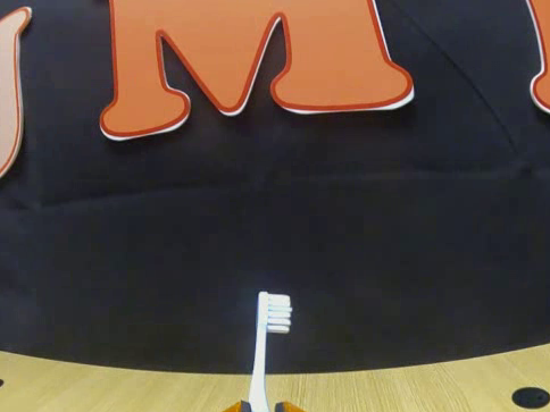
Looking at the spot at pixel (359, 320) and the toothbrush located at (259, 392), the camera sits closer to the toothbrush located at (259, 392).
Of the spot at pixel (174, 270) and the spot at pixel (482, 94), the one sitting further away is the spot at pixel (174, 270).
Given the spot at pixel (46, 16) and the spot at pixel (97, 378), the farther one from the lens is the spot at pixel (97, 378).
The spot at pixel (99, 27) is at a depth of 377 mm.
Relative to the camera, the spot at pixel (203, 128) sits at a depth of 398 mm.
